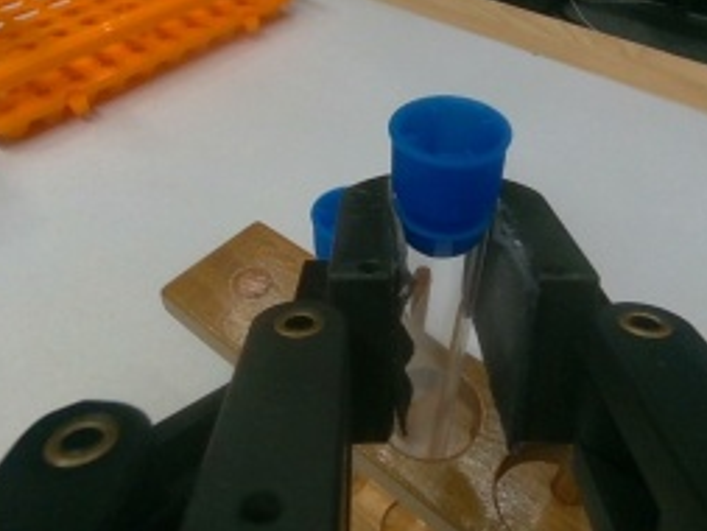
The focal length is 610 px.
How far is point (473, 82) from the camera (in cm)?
39.1
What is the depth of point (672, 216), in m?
0.29
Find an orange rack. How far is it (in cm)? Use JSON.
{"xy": [99, 20], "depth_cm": 37.2}
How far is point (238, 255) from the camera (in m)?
0.17
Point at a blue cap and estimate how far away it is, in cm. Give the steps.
Location: (445, 191)
Edges: (449, 96), (449, 255)
Span in the image = 255 - 96 = 159 px
Actual span ≈ 2.1 cm
Distance = focal length × actual span / span in the image = 610 × 2.1 / 159 = 8.1 cm
